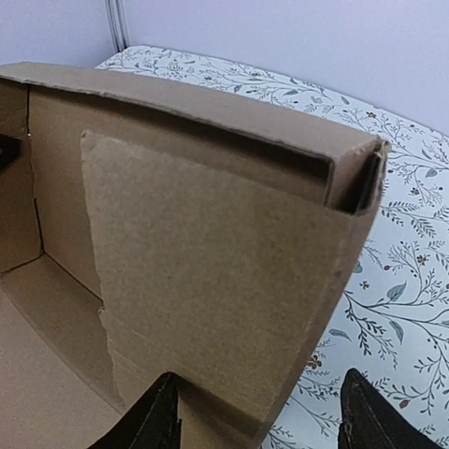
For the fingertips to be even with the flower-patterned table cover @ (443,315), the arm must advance 0.170 m.
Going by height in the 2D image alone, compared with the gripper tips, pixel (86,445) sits lower.
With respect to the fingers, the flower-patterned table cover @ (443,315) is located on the right.
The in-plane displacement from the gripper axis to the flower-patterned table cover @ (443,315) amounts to 0.212 m right and 0.136 m down.
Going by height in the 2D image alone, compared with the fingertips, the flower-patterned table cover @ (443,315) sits higher.
